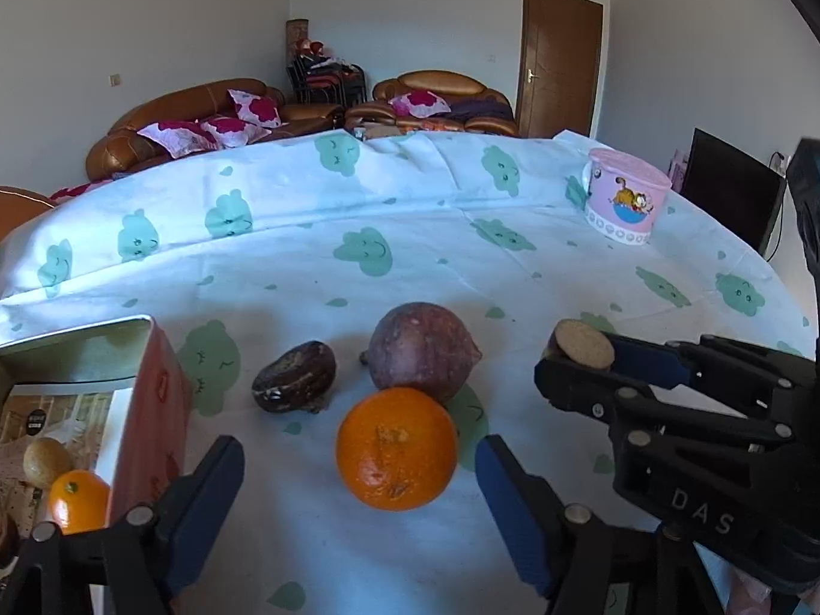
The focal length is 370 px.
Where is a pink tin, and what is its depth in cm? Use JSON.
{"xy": [148, 402], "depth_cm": 12.9}
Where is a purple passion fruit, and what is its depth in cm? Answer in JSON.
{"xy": [421, 351], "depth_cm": 14.7}
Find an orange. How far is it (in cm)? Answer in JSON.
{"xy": [396, 448], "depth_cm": 11.1}
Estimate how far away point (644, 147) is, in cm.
202.9
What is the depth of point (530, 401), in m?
0.174
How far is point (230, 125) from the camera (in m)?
2.052
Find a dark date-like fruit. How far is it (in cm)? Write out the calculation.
Location: (294, 375)
Opposite edges: (254, 379), (336, 374)
Size in pixels = √((336 − 254)² + (379 − 374)²) = 82 px
Real size ≈ 3.8 cm
Distance from the camera = focal length × real size / size in pixels = 370 × 3.8 / 82 = 17.1 cm
